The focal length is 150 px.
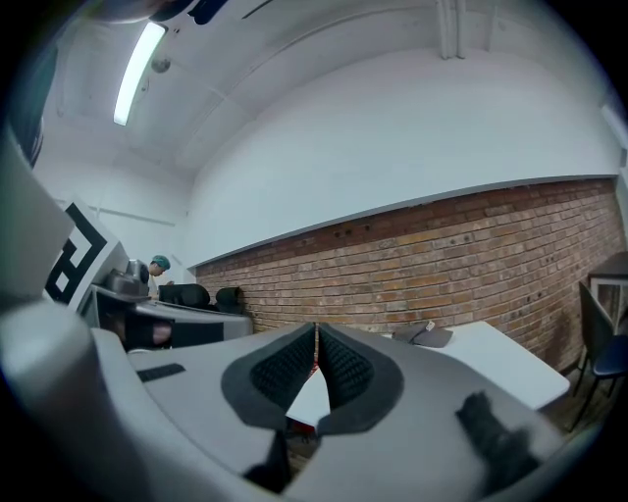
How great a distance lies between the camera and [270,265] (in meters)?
1.202

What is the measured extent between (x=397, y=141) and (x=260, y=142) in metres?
1.313

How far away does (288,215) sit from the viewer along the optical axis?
0.975 meters

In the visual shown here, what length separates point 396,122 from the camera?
2.225 ft

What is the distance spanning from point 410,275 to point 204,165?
11.223 ft

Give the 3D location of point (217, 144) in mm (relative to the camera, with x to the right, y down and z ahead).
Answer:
(-1587, -1718, 1825)

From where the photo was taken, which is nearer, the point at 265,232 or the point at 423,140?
the point at 423,140

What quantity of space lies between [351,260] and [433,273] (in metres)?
0.466

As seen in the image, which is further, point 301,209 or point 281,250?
point 281,250

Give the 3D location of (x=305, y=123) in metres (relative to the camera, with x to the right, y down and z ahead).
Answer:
(-0.086, -1.083, 1.023)

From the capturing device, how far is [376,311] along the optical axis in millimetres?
781

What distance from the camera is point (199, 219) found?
181.3 centimetres

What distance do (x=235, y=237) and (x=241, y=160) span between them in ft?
3.024

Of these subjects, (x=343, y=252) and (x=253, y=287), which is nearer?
(x=343, y=252)

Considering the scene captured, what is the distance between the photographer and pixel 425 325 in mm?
545

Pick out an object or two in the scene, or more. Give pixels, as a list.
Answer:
- table (496, 357)

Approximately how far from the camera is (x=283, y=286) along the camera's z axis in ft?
3.653

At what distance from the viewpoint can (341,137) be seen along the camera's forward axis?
2.777 feet
